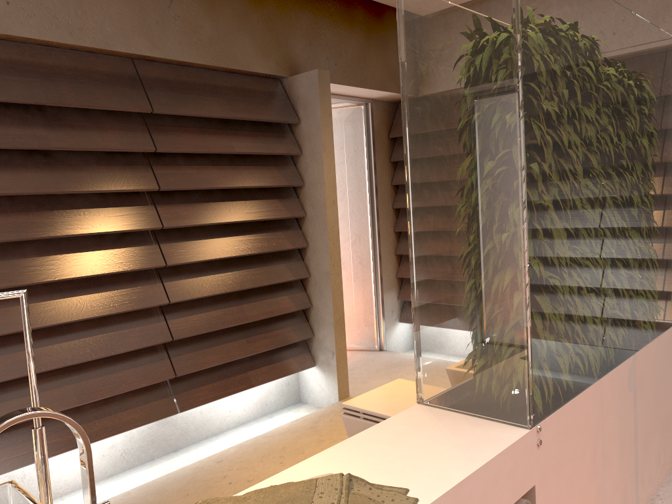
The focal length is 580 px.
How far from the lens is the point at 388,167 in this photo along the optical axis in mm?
4708

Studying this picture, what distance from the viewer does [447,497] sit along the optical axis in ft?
3.94

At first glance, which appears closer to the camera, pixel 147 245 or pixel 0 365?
pixel 0 365

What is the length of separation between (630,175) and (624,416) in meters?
0.83

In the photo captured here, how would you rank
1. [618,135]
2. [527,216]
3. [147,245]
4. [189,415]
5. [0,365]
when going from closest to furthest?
[527,216] → [618,135] → [0,365] → [147,245] → [189,415]

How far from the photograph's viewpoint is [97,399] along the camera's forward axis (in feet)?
8.73

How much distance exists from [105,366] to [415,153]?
6.26 feet

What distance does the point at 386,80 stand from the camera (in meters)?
4.26

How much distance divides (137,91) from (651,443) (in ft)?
8.94

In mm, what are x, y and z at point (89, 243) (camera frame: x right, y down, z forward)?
(-1142, -38, 2698)

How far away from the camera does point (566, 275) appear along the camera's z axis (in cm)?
162

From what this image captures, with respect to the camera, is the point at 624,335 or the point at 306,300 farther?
the point at 306,300

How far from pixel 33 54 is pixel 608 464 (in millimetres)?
2796

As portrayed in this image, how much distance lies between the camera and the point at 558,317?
159cm

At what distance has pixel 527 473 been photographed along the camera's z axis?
1470 mm

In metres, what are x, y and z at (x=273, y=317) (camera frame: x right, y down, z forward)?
(-0.38, 0.40, 3.53)

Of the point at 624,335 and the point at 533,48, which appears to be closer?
the point at 533,48

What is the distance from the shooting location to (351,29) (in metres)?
3.98

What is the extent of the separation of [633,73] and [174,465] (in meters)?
2.70

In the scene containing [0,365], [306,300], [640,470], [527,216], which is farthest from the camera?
[306,300]

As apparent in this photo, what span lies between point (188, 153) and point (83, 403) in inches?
53.1

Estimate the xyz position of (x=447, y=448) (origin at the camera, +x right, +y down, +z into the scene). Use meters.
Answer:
(0.27, 0.47, 1.40)

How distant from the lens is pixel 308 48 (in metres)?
3.69
